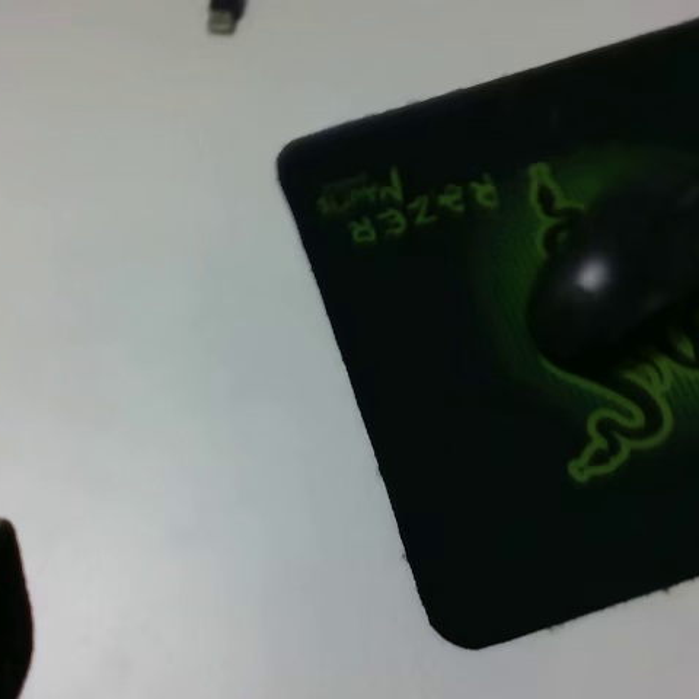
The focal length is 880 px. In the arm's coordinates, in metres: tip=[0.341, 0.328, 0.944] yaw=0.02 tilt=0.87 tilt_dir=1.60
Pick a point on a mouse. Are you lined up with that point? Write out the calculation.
Mouse: pixel (642, 264)
Where the gripper would land if it went straight down: below the picture
Gap right in the picture ≈ 0.107 m
Gap up in the picture ≈ 0.159 m
Picture right, in the arm's axes = (cos(yaw), sin(yaw)) = (cos(0.02), sin(0.02)) = (1.000, 0.020)
Picture up, in the arm's axes = (-sin(yaw), cos(yaw)) = (-0.020, 1.000)
Move = gap right × picture right + gap up × picture up = 0.107 × (1.000, 0.020) + 0.159 × (-0.020, 1.000) = (0.104, 0.161) m
Target = tip + move = (0.341, 0.328) + (0.104, 0.161) = (0.445, 0.489) m
Distance to move = √(0.104² + 0.161²) = 0.192 m
Lined up (within 0.02 m)? 0.192 ≥ 0.02, so no
